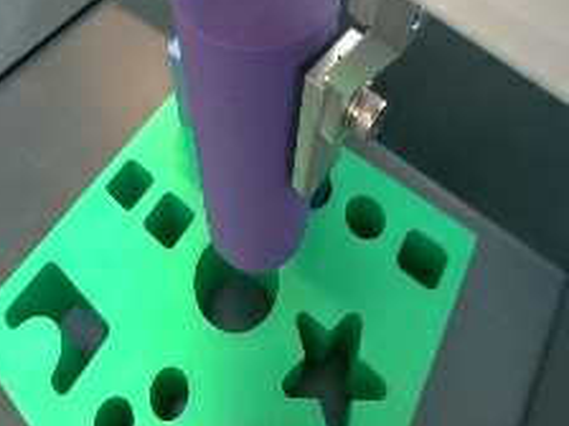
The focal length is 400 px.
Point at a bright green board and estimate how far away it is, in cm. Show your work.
Position in the image: (379, 267)
Opposite edges: (26, 261), (415, 402)
Size in pixels = √((415 - 26)² + (402 - 261)²) = 414 px
True size ≈ 24.2 cm
Depth = focal length · true size / size in pixels = 400 · 24.2 / 414 = 23.4 cm
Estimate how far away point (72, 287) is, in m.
0.268
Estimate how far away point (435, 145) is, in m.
0.316
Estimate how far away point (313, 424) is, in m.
0.207
